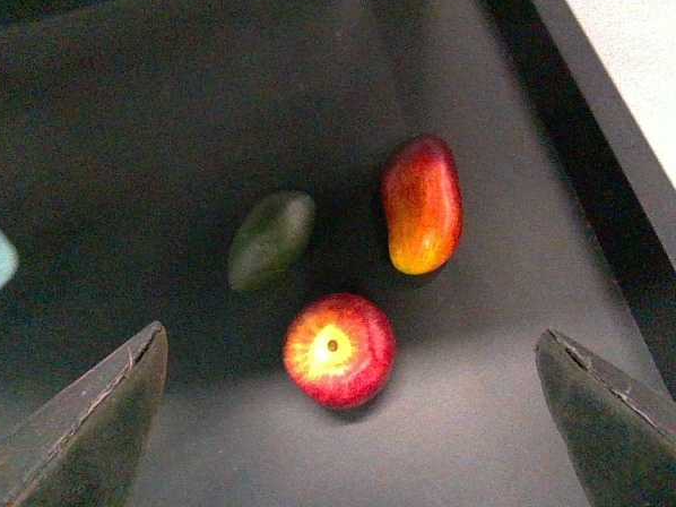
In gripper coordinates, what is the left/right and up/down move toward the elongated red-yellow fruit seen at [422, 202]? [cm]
It's 7.5 cm right and 8.0 cm down in the gripper's frame.
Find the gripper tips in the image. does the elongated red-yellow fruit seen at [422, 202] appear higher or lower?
In the image, the elongated red-yellow fruit seen at [422, 202] appears higher than the gripper tips.
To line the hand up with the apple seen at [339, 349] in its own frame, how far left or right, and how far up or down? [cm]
The sideways and vertical offset from the gripper's axis to the apple seen at [339, 349] is 0.8 cm right and 14.4 cm down.
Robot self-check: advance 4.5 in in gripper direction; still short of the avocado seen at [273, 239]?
yes
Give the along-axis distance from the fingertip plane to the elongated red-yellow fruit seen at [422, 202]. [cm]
That'd be 24.5 cm.
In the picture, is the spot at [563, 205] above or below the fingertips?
The spot at [563, 205] appears above the fingertips in the picture.
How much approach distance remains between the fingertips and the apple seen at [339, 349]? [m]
About 0.149 m along the axis.
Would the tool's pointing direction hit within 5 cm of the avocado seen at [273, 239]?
no
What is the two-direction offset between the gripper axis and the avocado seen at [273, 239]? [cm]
The in-plane displacement from the gripper axis to the avocado seen at [273, 239] amounts to 4.2 cm left and 11.0 cm down.
